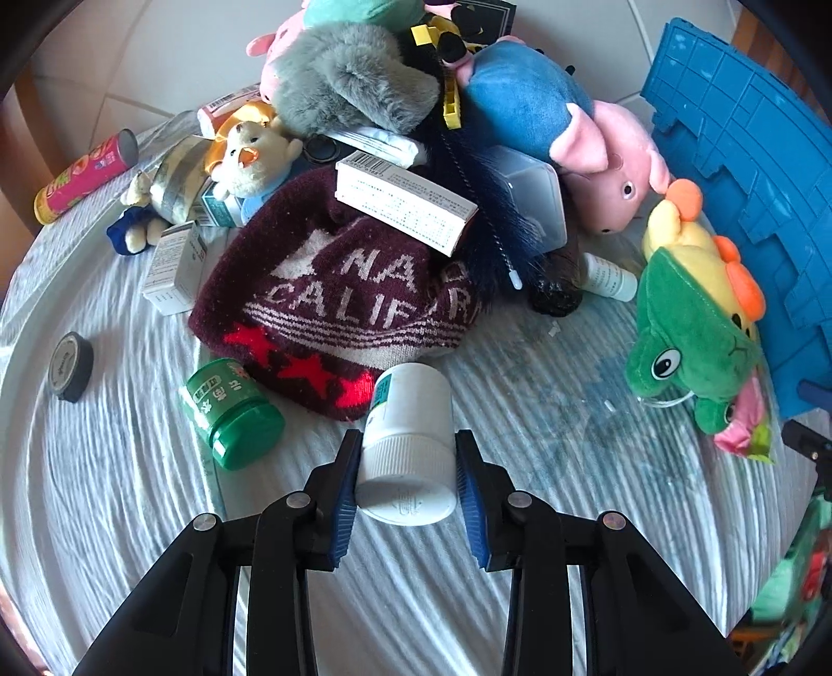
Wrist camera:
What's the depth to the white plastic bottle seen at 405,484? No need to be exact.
4 in

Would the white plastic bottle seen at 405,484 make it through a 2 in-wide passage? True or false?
true

